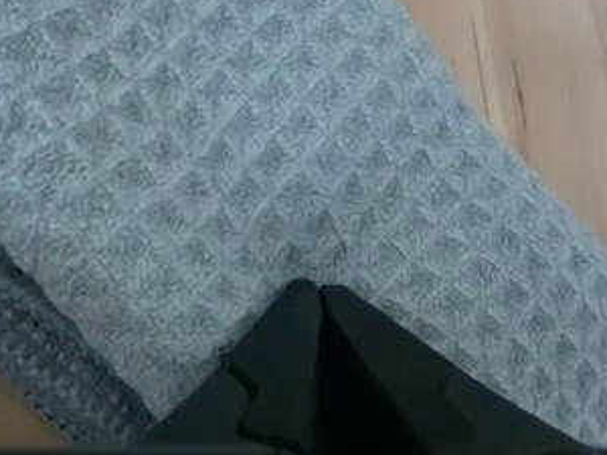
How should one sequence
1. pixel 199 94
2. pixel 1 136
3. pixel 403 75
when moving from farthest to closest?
pixel 403 75, pixel 199 94, pixel 1 136

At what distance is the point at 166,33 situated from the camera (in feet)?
0.321

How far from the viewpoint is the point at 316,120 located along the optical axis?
11.4 centimetres

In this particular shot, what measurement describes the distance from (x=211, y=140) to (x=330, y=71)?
3.0 cm

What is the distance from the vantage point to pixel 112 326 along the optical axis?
0.086 metres

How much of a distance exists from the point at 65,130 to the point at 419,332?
0.232 feet

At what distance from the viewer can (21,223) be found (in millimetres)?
79

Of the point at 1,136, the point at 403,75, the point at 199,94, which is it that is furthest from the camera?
the point at 403,75

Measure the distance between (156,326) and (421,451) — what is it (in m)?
0.044

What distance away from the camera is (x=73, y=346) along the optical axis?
88mm

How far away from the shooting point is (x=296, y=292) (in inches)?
4.00

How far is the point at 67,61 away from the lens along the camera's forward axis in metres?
0.086

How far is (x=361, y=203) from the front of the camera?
0.118 metres

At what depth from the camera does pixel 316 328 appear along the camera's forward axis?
0.088 m

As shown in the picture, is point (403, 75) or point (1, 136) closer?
point (1, 136)

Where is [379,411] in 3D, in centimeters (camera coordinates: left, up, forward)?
(-0.8, -1.9, 7.1)

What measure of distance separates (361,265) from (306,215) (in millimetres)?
14

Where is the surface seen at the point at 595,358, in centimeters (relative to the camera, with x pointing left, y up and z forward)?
(-6.1, -2.8, 14.4)

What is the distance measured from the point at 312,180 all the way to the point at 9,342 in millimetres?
54

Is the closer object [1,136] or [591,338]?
[1,136]

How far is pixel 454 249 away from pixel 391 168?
0.020 m

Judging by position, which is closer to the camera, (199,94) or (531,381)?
(199,94)

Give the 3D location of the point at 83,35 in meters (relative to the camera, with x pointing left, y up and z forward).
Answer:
(0.031, 0.027, 0.088)
